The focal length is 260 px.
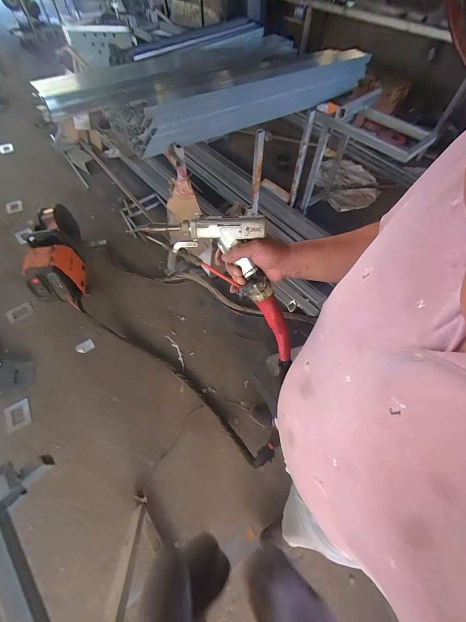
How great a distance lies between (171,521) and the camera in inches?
43.91

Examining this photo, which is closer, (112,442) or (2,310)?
(112,442)

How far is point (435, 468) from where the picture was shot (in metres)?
0.18

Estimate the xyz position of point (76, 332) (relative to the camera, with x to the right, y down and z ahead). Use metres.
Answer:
(-0.946, 0.132, 1.562)

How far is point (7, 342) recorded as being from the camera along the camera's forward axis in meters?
1.51

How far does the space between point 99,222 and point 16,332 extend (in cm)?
98.7

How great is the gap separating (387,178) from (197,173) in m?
1.64

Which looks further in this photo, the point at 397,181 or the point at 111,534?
the point at 397,181

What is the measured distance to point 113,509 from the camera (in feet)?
3.81

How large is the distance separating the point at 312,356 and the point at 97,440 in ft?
4.46

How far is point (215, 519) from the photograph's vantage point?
1114 millimetres

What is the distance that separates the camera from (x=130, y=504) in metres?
1.16

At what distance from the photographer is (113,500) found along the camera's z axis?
3.879 ft

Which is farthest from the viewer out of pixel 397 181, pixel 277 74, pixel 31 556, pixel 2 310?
pixel 397 181

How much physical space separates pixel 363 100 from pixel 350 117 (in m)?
0.10

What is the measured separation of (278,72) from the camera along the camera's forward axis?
1288 millimetres

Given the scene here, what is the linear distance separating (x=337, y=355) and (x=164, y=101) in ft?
4.41

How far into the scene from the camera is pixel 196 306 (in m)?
1.70

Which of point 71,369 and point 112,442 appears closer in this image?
point 112,442

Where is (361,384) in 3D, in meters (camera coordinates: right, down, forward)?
(0.128, 0.073, 0.257)

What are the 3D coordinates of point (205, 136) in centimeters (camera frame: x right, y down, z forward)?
(-14.7, -95.2, 141.0)

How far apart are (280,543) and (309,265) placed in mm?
1172

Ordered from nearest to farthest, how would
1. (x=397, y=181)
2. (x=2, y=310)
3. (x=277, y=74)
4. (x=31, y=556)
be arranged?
(x=31, y=556) < (x=277, y=74) < (x=2, y=310) < (x=397, y=181)
